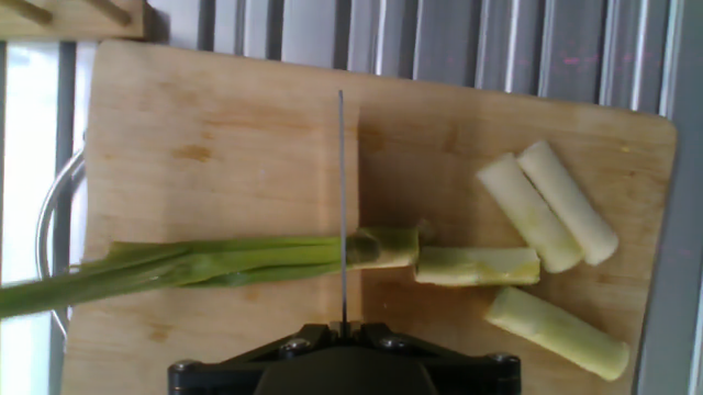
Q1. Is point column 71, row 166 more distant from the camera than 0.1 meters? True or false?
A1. true

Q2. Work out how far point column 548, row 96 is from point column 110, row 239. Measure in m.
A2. 0.256

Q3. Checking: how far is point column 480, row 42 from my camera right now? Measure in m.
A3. 0.287

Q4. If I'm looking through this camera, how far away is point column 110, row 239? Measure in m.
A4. 0.265

